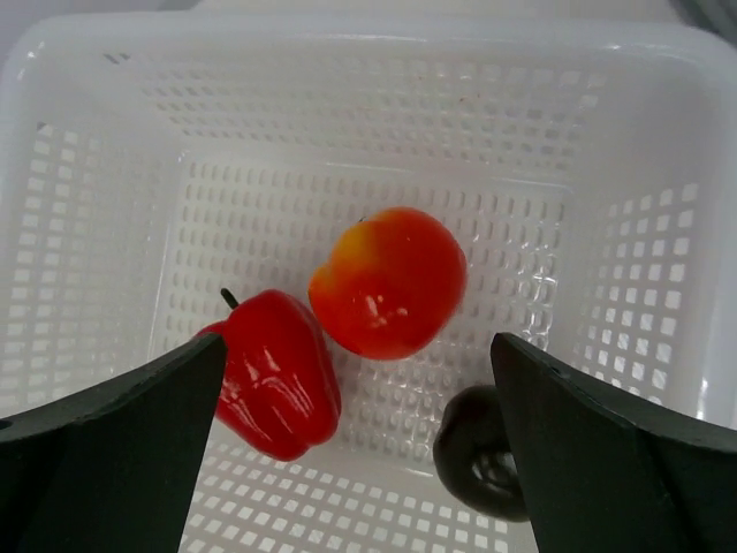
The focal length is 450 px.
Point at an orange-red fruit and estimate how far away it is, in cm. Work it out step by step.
Position in the image: (389, 285)
Edges: (345, 347), (436, 220)
Size in the image = √((436 − 345)² + (347 − 220)²) = 156 px
Actual size ≈ 7.7 cm
Distance = focal length × actual size / size in the image = 450 × 7.7 / 156 = 22.2 cm
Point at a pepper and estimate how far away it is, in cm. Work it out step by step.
Position in the image: (280, 394)
Edges: (256, 296), (288, 460)
Size in the image = √((288 − 256)² + (460 − 296)²) = 167 px
Actual size ≈ 8.8 cm
Distance = focal length × actual size / size in the image = 450 × 8.8 / 167 = 23.7 cm
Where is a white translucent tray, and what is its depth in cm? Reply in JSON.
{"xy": [190, 154], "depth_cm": 31.9}
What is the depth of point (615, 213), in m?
0.22
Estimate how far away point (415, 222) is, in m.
0.22
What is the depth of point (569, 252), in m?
0.26
